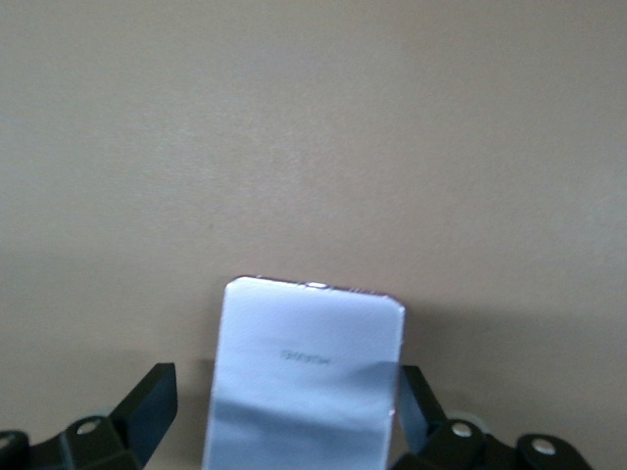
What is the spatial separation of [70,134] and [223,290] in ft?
0.340

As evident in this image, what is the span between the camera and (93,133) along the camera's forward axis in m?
0.177

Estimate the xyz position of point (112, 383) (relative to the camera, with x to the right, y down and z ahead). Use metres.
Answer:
(-0.093, 0.067, 0.172)

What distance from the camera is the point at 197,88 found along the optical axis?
0.176 meters

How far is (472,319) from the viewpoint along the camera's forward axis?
16.8cm

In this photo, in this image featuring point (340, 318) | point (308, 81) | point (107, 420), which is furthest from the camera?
point (308, 81)

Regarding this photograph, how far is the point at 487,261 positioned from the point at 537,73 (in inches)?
3.50

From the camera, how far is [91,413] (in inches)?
6.66

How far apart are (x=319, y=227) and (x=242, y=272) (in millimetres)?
41

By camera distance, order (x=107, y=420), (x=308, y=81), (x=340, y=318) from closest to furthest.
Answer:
(x=107, y=420), (x=340, y=318), (x=308, y=81)

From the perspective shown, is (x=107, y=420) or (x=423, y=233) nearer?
(x=107, y=420)

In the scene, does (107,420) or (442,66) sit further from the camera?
(442,66)

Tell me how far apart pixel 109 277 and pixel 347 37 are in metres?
0.156

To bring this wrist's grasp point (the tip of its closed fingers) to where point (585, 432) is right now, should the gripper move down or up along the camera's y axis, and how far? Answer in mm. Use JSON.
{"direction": "down", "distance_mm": 26}

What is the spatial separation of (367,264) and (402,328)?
0.106 ft

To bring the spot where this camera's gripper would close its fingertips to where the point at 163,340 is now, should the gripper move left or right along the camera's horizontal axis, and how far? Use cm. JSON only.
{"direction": "left", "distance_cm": 5.9}

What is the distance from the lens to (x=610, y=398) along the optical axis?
0.165 m

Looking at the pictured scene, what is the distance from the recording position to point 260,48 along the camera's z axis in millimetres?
176

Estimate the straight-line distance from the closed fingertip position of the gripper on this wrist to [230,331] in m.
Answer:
0.033

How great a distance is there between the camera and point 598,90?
0.170 meters

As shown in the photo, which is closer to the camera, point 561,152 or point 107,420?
point 107,420

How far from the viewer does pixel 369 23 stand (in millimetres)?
174

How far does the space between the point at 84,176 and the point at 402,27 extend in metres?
0.163

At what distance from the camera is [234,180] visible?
0.174 metres

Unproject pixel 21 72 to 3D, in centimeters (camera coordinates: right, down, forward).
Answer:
(-14.0, -7.8, 17.9)

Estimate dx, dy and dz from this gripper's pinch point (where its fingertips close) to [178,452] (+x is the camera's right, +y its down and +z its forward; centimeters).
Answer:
(-5.1, 3.8, 0.7)

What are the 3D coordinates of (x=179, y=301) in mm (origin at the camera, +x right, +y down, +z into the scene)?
(-62, 29, 173)
